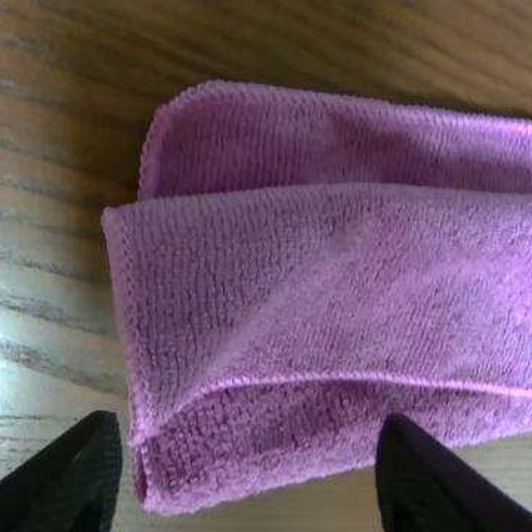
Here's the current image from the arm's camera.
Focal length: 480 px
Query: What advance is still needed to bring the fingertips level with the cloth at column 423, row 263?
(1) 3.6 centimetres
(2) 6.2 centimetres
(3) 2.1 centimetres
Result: 2
